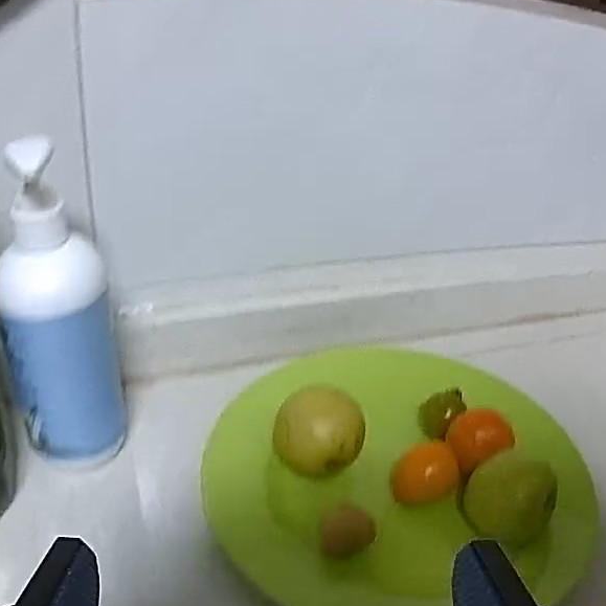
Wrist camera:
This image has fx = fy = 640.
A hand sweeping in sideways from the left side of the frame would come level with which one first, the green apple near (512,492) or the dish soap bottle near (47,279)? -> the dish soap bottle
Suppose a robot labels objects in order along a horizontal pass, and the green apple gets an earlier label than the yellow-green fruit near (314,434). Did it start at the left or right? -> right
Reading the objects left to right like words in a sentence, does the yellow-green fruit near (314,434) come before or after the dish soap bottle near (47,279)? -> after
